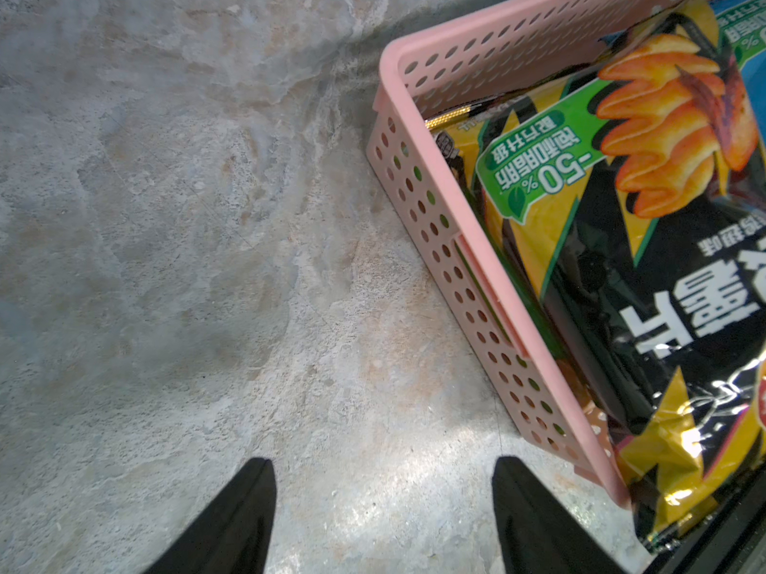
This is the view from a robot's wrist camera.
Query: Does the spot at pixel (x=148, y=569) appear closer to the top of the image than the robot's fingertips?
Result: No.
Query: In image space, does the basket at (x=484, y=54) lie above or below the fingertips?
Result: The basket at (x=484, y=54) appears above the fingertips in the picture.
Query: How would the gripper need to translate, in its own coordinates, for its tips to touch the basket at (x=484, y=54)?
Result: About 0.066m to the right, 0.119m up and 0.191m forward.
